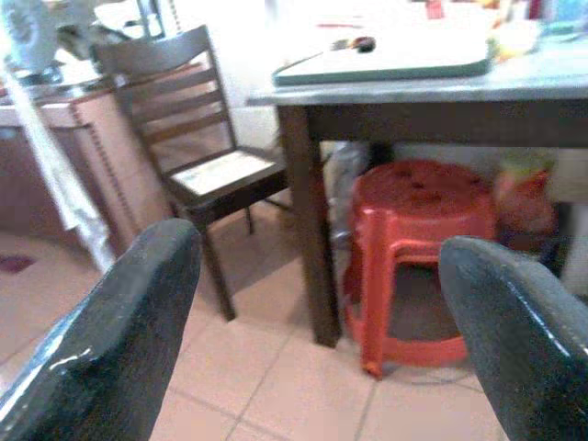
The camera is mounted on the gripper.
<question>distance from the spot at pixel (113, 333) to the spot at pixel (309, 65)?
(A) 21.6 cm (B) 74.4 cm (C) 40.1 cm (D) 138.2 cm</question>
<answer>B</answer>
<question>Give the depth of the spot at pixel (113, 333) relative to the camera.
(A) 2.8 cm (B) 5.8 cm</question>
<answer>B</answer>
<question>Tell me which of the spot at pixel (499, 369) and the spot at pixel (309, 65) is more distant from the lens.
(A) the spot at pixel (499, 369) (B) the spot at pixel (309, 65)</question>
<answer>B</answer>
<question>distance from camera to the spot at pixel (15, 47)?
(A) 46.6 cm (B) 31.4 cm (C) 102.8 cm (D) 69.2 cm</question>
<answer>C</answer>
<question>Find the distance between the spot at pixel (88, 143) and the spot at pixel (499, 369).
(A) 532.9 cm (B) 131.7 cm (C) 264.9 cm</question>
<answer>B</answer>
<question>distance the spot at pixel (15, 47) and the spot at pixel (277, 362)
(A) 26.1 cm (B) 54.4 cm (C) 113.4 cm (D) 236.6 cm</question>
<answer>C</answer>
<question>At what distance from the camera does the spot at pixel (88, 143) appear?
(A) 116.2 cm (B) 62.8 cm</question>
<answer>A</answer>
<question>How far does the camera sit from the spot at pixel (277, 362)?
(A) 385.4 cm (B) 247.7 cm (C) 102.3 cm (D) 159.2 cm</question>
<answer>C</answer>
